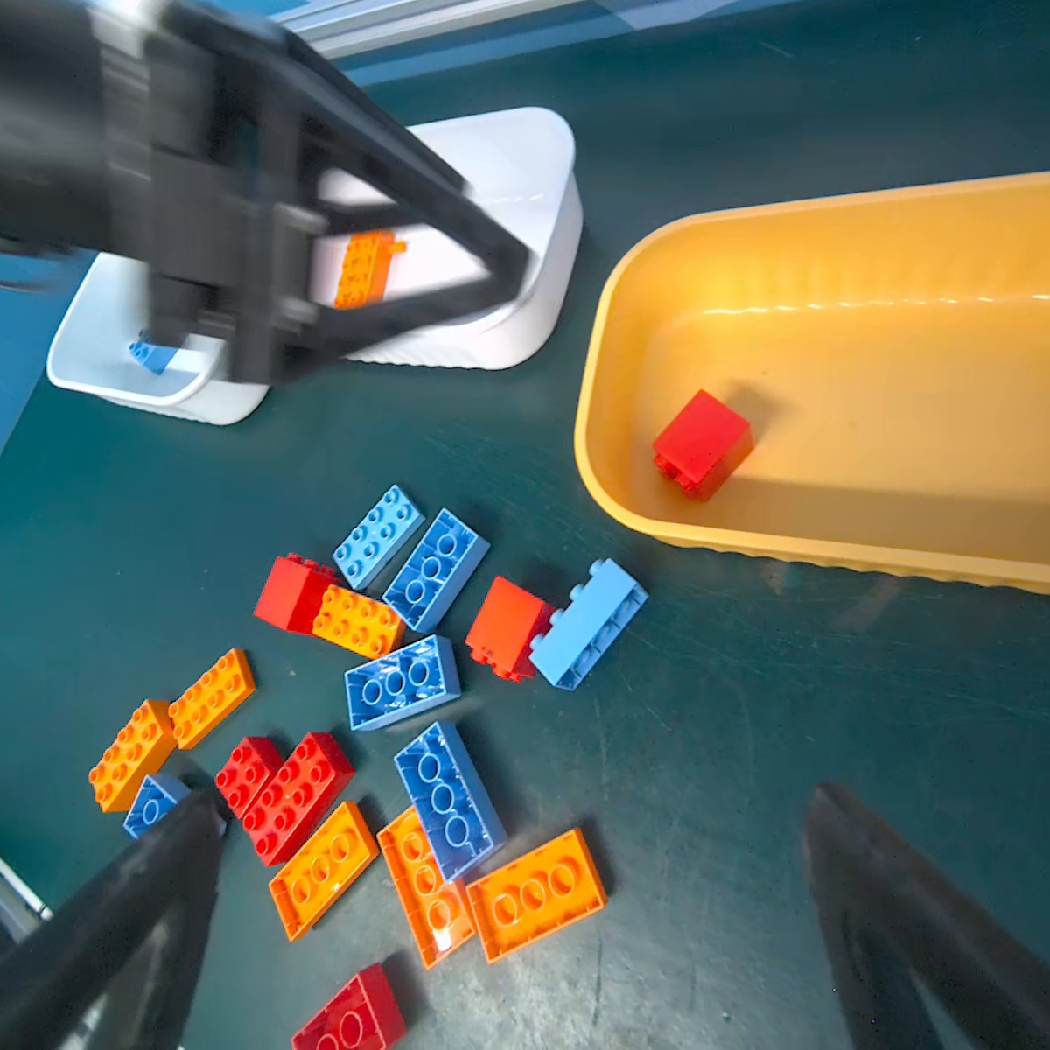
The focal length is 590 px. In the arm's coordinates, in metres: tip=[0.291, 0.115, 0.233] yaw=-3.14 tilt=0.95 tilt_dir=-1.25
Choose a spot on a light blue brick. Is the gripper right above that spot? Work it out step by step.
Light blue brick: at (432, 577)
Spot straight below the gripper: (677, 806)
Gap right in the image: about -0.129 m
Gap up in the image: about 0.116 m
Image right, in the arm's axes = (cos(yaw), sin(yaw)) = (cos(-3.14), sin(-3.14)) = (-1.000, -0.002)
Image up, in the arm's axes = (-sin(yaw), cos(yaw)) = (0.002, -1.000)
Move = gap right * image right + gap up * image up = -0.129 * (-1.000, -0.002) + 0.116 * (0.002, -1.000) = (0.129, -0.116) m
New position = tip + move = (0.291, 0.115) + (0.129, -0.116) = (0.420, -0.001) m
Distance to move = sqrt(0.129^2 + (-0.116)^2) = 0.173 m
Lined up (within 0.02 m)? 0.173 >= 0.02, so no
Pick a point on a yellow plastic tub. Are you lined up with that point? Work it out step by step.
Yellow plastic tub: at (1004, 366)
Spot straight below the gripper: (677, 806)
Gap right in the image: about 0.177 m
Gap up in the image: about 0.186 m
Image right, in the arm's axes = (cos(yaw), sin(yaw)) = (cos(-3.14), sin(-3.14)) = (-1.000, -0.002)
Image up, in the arm's axes = (-sin(yaw), cos(yaw)) = (0.002, -1.000)
Move = gap right * image right + gap up * image up = 0.177 * (-1.000, -0.002) + 0.186 * (0.002, -1.000) = (-0.177, -0.186) m
New position = tip + move = (0.291, 0.115) + (-0.177, -0.186) = (0.114, -0.071) m
Distance to move = sqrt((-0.177)^2 + (-0.186)^2) = 0.257 m
Lined up (within 0.02 m)? 0.257 >= 0.02, so no
